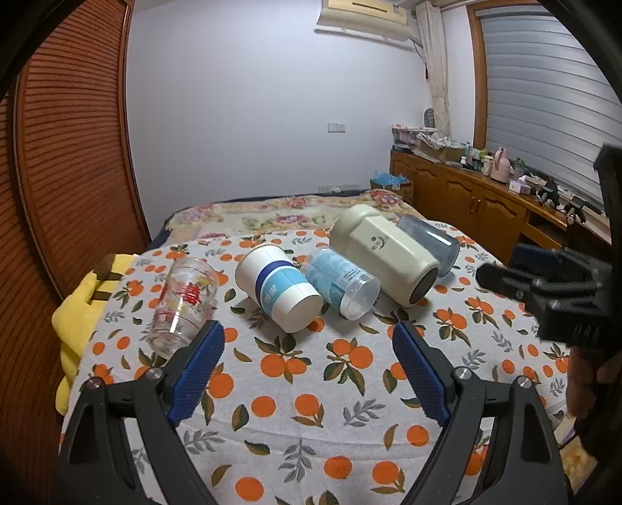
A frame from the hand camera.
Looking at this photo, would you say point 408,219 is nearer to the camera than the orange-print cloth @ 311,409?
Nope
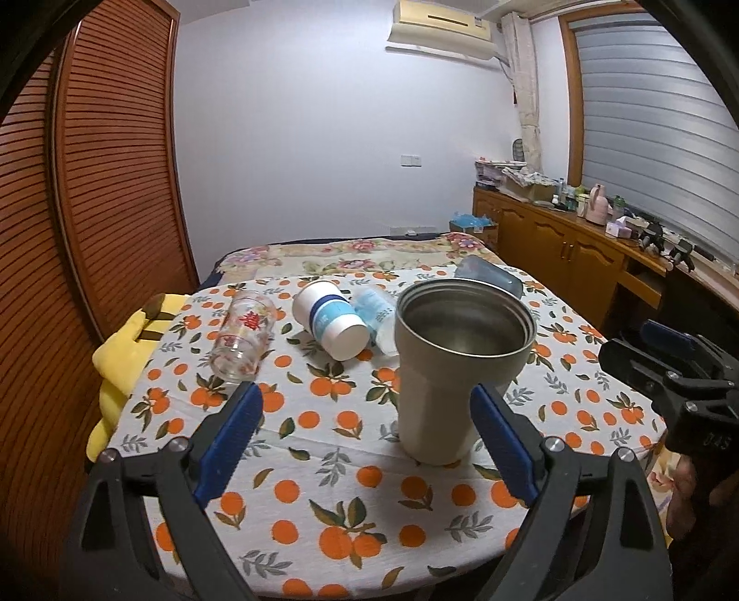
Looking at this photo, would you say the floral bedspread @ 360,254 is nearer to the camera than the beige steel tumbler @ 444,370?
Nope
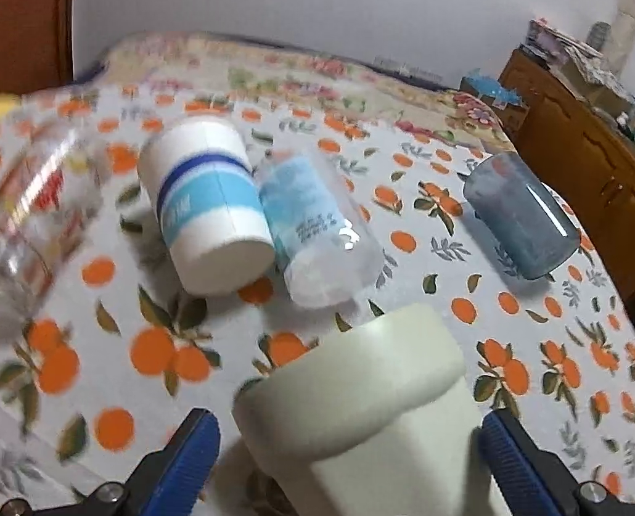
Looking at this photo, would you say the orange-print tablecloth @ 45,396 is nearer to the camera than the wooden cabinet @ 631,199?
Yep
